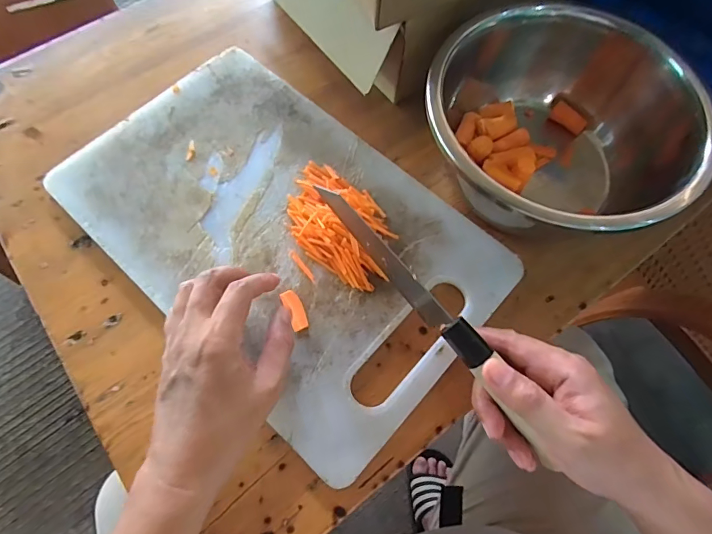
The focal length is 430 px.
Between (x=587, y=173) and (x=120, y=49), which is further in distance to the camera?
(x=120, y=49)

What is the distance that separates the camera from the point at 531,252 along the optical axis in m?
0.398

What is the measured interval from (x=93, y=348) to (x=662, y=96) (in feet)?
1.779

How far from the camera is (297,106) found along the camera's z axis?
18.12 inches

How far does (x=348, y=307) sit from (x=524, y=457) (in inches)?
6.79

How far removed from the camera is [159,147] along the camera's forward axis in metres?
0.437

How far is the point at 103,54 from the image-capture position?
501 millimetres

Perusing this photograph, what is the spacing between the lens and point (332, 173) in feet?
1.378

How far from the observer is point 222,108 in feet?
1.502

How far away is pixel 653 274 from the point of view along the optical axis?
708 millimetres

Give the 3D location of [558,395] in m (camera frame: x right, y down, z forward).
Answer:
(0.129, 0.082, 0.275)

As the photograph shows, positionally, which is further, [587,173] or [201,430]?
[587,173]

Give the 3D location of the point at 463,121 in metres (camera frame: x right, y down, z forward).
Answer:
(0.112, -0.152, 0.453)

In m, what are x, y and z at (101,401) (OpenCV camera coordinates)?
(-0.206, 0.109, 0.351)

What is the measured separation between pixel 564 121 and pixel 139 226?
44.4cm

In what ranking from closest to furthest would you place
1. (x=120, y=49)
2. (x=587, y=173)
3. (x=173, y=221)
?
(x=173, y=221) → (x=587, y=173) → (x=120, y=49)

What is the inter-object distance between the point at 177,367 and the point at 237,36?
0.416m

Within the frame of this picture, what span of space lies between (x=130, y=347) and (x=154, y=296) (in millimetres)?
48

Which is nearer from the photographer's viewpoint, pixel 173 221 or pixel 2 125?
pixel 173 221

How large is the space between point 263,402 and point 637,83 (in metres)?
0.426

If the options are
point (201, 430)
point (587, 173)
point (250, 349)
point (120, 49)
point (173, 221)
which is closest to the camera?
point (201, 430)

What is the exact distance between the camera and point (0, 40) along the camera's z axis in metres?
0.912

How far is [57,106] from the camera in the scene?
47.2 cm
